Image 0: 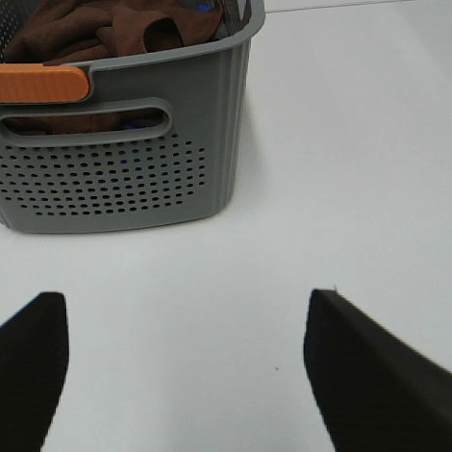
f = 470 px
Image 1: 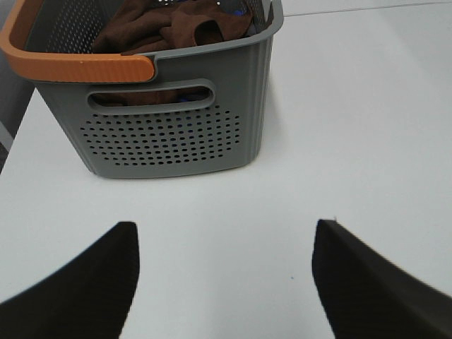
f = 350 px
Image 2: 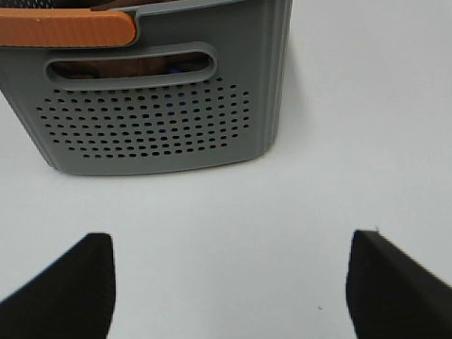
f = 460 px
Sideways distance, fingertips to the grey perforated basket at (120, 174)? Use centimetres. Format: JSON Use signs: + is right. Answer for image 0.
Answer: {"right_cm": -4.8}
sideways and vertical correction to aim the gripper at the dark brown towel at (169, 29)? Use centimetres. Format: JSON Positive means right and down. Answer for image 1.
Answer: {"right_cm": -6.1, "down_cm": -6.3}
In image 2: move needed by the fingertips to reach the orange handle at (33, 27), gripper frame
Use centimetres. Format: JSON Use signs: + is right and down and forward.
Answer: {"right_cm": -12.2, "down_cm": -3.5, "forward_cm": 20.6}
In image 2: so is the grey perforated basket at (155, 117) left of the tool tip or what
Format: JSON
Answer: {"result": true}
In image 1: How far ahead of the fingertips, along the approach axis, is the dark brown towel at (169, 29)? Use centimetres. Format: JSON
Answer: {"result_cm": 34.4}
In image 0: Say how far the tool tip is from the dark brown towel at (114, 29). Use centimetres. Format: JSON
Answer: {"result_cm": 34.0}
